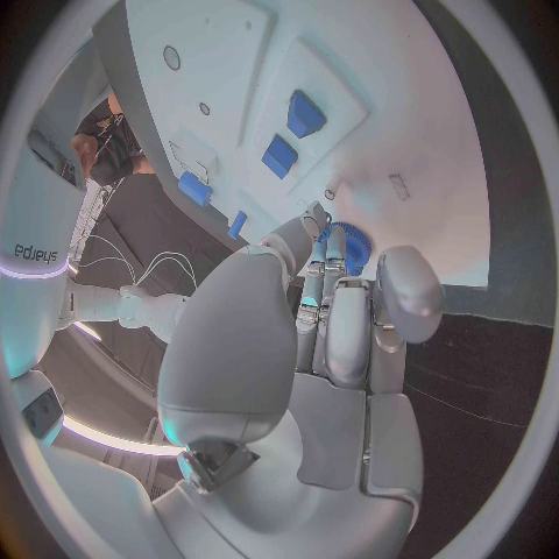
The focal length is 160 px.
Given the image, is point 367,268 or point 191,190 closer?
point 367,268

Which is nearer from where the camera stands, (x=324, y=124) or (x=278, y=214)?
(x=324, y=124)

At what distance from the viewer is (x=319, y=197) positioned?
0.145 meters

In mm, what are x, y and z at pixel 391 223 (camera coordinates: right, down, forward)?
(96, -40, 116)

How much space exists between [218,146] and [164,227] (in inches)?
53.41

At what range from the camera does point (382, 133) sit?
68 mm

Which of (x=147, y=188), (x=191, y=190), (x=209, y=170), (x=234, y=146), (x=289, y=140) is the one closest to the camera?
(x=289, y=140)

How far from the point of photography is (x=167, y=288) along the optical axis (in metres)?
1.159

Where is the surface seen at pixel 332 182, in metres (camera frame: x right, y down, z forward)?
(0.042, -0.066, 0.120)

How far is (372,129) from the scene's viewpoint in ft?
0.229

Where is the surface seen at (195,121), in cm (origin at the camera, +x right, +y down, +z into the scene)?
(-9.9, -14.5, 12.9)

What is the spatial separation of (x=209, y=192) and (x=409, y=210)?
313mm

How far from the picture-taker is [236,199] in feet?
0.808

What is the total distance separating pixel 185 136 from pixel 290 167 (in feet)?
0.538

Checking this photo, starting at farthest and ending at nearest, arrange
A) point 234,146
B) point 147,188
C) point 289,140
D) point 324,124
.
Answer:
point 147,188, point 234,146, point 289,140, point 324,124

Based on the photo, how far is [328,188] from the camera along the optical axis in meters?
0.119

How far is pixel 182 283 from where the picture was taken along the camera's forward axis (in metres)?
1.228

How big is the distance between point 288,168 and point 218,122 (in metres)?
0.087

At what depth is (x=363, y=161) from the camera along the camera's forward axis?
9.0 cm

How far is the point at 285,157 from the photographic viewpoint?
10.8 cm

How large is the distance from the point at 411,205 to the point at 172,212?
1546mm

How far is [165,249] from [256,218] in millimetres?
1272
